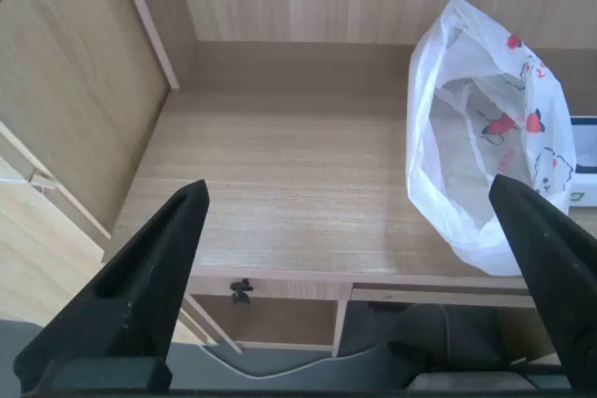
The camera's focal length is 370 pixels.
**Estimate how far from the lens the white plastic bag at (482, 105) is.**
58.8 centimeters

